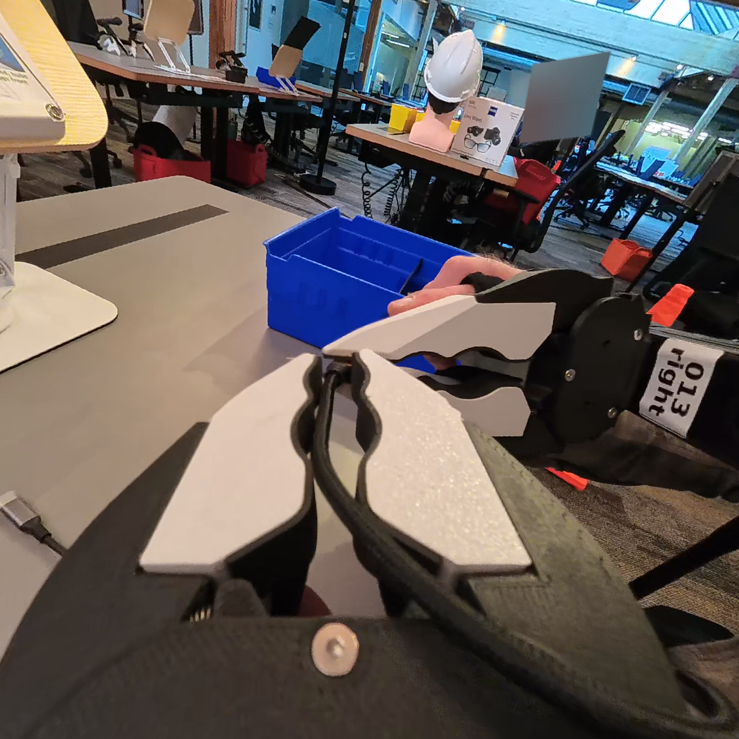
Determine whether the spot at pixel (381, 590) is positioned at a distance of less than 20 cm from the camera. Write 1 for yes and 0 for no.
0
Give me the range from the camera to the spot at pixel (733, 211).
215 cm
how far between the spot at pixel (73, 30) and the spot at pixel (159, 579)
368 cm
